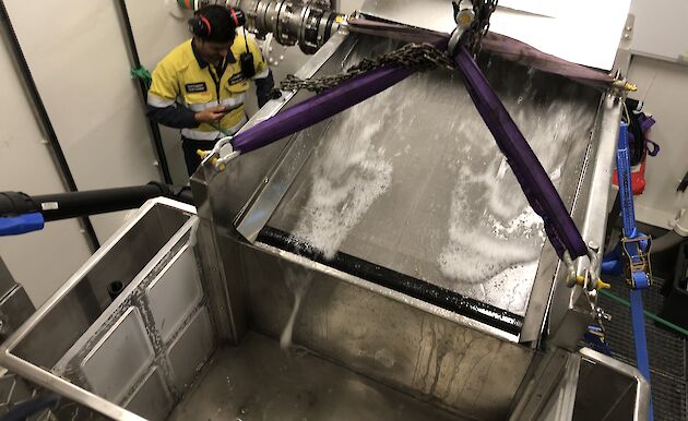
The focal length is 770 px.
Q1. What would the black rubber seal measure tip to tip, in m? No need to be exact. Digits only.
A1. 1.0

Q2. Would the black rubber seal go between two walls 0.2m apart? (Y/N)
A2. Y

